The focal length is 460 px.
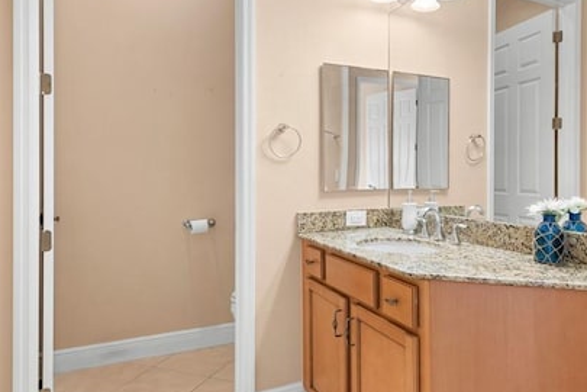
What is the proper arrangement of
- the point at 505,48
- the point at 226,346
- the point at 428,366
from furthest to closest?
the point at 226,346 > the point at 505,48 > the point at 428,366

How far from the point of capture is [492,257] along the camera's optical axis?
1611mm

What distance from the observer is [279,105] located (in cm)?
218

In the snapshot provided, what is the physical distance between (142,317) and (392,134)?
1881 mm

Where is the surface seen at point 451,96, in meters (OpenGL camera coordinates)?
(0.76, 0.47, -2.11)

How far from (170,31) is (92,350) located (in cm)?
197

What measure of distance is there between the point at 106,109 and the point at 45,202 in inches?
41.5

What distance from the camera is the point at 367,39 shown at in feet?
7.73

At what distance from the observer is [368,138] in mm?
2399

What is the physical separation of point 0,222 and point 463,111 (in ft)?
6.30

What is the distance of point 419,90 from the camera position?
2281mm

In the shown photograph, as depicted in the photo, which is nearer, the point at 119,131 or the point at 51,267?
the point at 51,267

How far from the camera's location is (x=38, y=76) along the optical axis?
1850mm

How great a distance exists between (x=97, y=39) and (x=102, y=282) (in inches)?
56.0

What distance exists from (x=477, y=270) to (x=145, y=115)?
2.27 meters

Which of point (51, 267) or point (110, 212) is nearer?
point (51, 267)

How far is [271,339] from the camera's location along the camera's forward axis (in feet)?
7.35

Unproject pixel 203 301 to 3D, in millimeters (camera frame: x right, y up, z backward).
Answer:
(-572, -682, -3134)

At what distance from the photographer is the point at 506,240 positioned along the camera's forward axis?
5.74 ft

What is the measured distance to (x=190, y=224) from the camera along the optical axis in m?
3.00

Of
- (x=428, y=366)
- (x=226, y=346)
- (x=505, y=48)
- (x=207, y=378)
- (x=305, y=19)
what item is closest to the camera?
(x=428, y=366)

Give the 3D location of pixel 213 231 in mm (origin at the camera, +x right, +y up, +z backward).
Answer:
(-512, -230, -3137)

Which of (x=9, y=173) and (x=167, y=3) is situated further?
(x=167, y=3)
